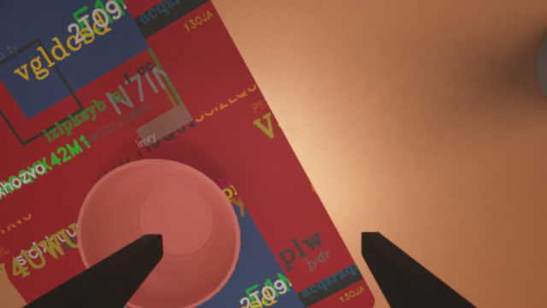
- How far is the spot at pixel 290,78 from me, looking through this camera, in centimetres? Reply in plain English.
- Seen from the camera, the spot at pixel 290,78 lies at a depth of 22.2 centimeters.
- Say the depth of the bowl at 170,214. Use centimetres. Reply in plain English.
- Seen from the camera, the bowl at 170,214 lies at a depth of 23.2 centimeters.
- distance from the spot at pixel 234,84 to the bowl at 170,214, in centimetres? Reply in plain English.
- Between the spot at pixel 234,84 and the bowl at 170,214, the distance is 13.1 centimeters.
- please estimate depth for the spot at pixel 26,243
Use centimetres. Reply in plain English.
- From the lens, the spot at pixel 26,243 is about 23.8 centimeters away.
- please estimate depth for the spot at pixel 271,87
Use centimetres. Reply in plain English.
- From the viewpoint of this photo, the spot at pixel 271,87 is 22.3 centimeters away.
